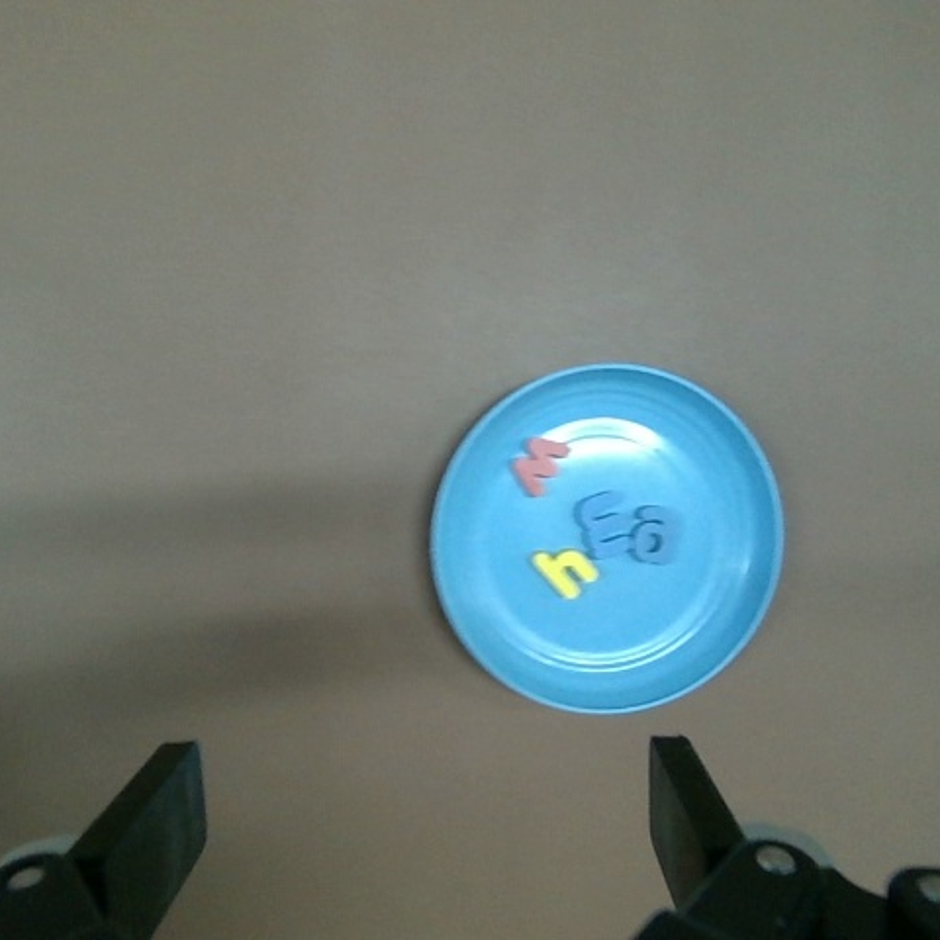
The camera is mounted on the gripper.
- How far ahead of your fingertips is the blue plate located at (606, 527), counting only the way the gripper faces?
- Around 27.6 centimetres forward.
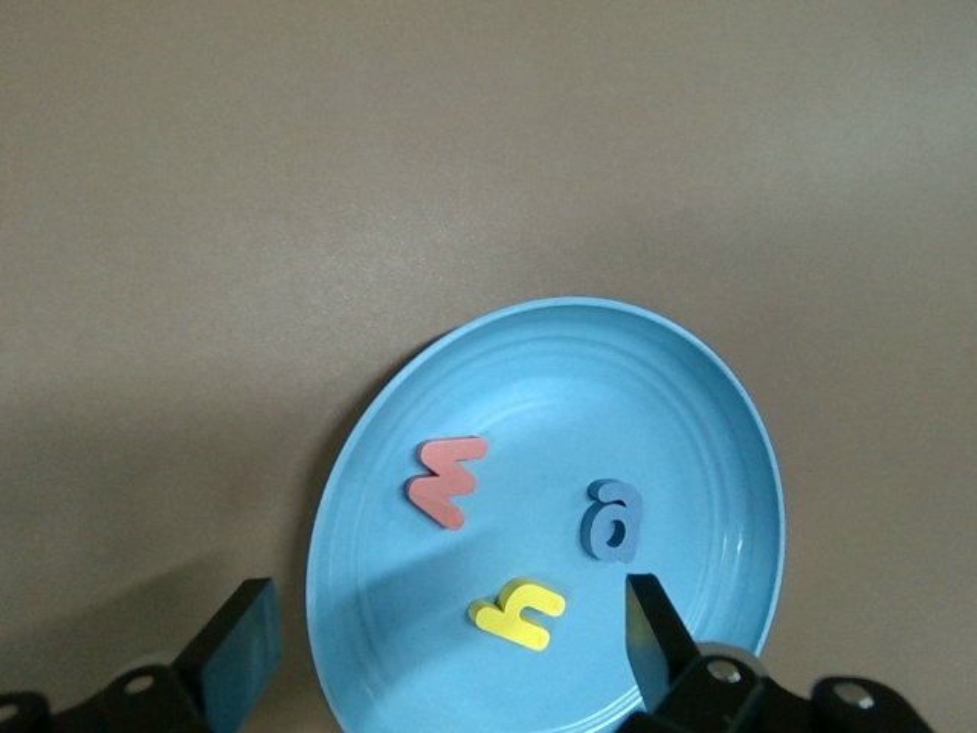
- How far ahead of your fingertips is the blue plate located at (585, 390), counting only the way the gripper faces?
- Around 8.2 centimetres forward.
